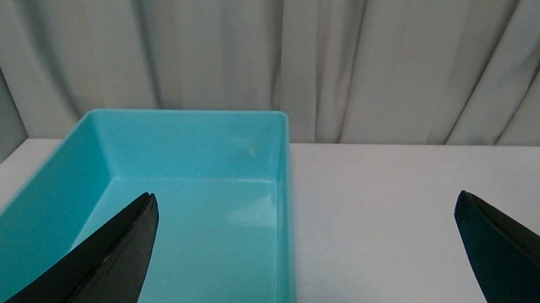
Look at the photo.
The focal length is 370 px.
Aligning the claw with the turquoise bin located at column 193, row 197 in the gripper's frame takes 0.099 m to the left and 0.244 m down.
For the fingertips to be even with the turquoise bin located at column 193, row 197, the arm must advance 0.270 m.
